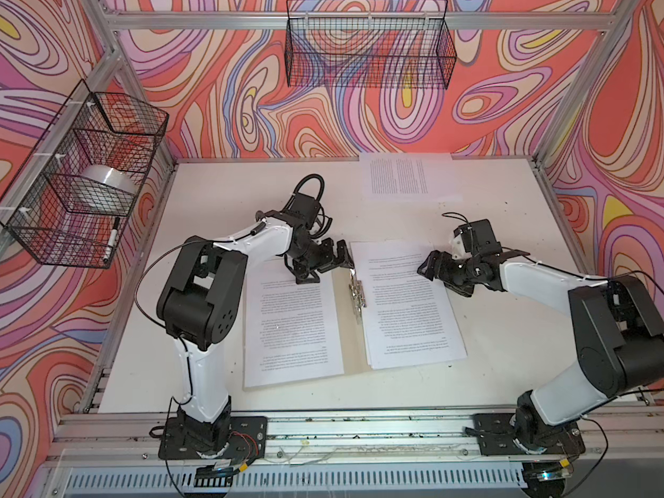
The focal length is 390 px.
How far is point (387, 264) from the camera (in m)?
0.988
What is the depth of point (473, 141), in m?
1.245
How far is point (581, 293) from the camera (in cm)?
49.2
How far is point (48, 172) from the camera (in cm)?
68.6
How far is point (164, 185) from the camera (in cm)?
122.7
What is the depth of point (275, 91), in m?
1.101
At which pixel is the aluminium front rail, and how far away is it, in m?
(651, 433), 0.775 m
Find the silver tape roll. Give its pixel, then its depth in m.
(102, 188), 0.711 m
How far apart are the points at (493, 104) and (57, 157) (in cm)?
108.3
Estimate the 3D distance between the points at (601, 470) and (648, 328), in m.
0.394
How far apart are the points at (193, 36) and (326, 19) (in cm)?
33.9
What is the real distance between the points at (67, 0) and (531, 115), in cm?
121.8
